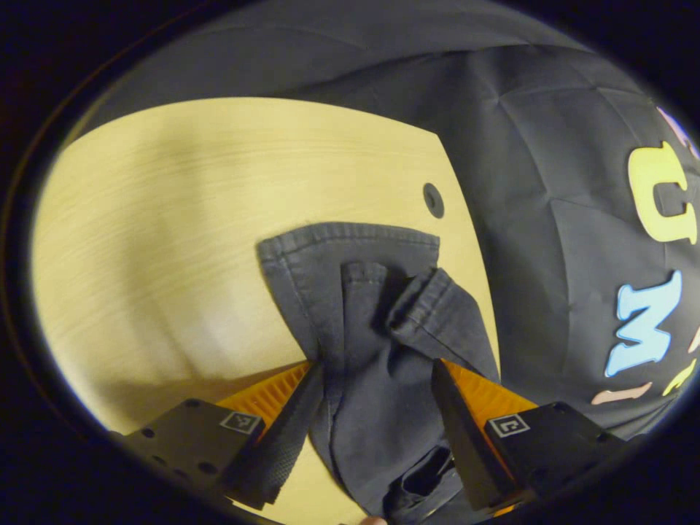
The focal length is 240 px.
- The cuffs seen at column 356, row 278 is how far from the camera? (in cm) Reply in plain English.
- Seen from the camera, the cuffs seen at column 356, row 278 lies at a depth of 18.4 cm.
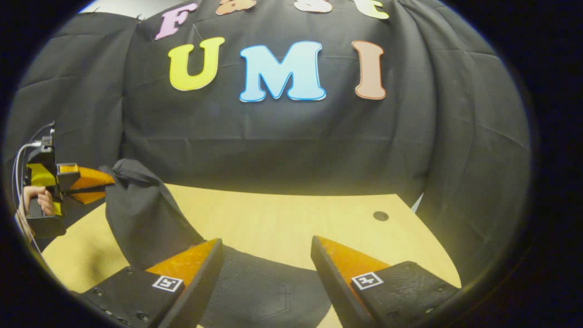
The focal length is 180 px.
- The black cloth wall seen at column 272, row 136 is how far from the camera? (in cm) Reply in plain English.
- Seen from the camera, the black cloth wall seen at column 272, row 136 lies at a depth of 72.9 cm.
